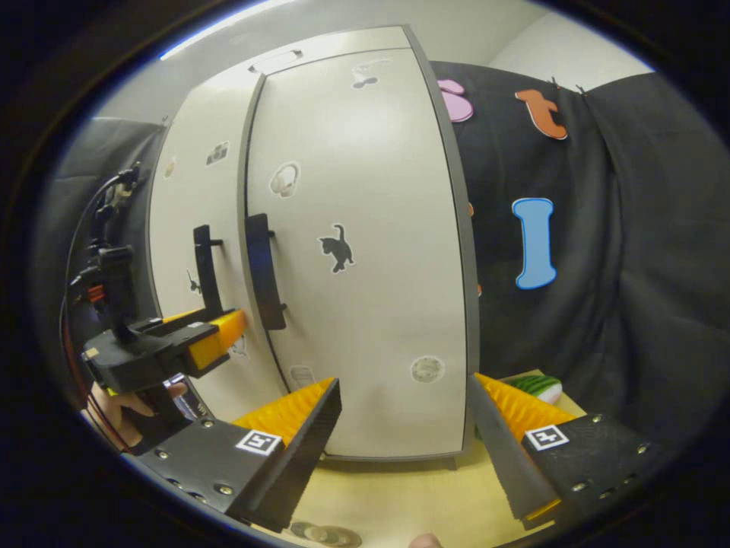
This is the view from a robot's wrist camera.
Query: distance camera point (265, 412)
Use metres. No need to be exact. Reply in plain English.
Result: Point (265, 412) sits 0.10 metres from the camera.
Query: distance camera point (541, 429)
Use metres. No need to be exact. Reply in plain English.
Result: Point (541, 429) sits 0.06 metres from the camera.
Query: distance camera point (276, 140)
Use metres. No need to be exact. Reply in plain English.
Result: Point (276, 140) sits 0.27 metres from the camera.
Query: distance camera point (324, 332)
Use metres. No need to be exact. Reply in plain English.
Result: Point (324, 332) sits 0.29 metres from the camera.
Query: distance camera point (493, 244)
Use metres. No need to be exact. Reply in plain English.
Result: Point (493, 244) sits 0.58 metres from the camera.
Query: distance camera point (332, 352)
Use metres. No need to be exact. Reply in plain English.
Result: Point (332, 352) sits 0.29 metres from the camera.
